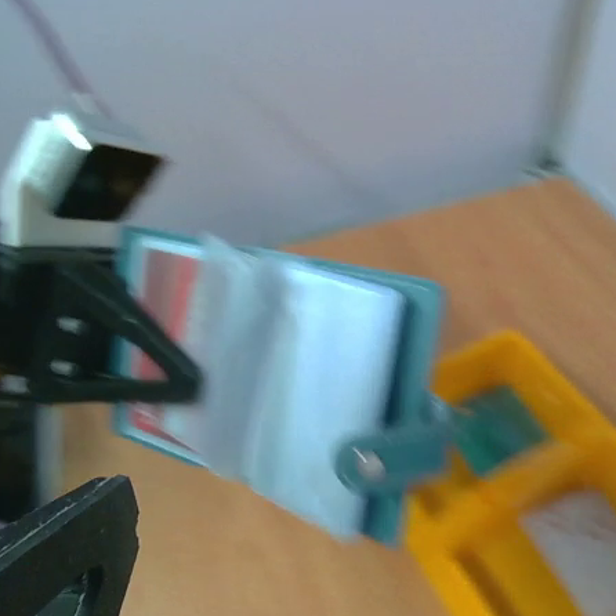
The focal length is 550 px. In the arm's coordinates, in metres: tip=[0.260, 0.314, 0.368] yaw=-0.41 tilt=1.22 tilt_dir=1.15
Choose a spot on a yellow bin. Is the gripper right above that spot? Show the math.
Yellow bin: at (506, 595)
Going straight down, the gripper lands: below the picture
Offset right in the picture ≈ 0.098 m
Offset up in the picture ≈ 0.091 m
Picture right, in the arm's axes = (cos(yaw), sin(yaw)) = (cos(-0.41), sin(-0.41)) = (0.917, -0.399)
Picture up, in the arm's axes = (-sin(yaw), cos(yaw)) = (0.399, 0.917)
Move = offset right * picture right + offset up * picture up = 0.098 * (0.917, -0.399) + 0.091 * (0.399, 0.917) = (0.126, 0.044) m
New position = tip + move = (0.260, 0.314) + (0.126, 0.044) = (0.386, 0.358) m
Distance to move = sqrt(0.126^2 + 0.044^2) = 0.133 m
Lined up (within 0.02 m)? 0.133 >= 0.02, so no
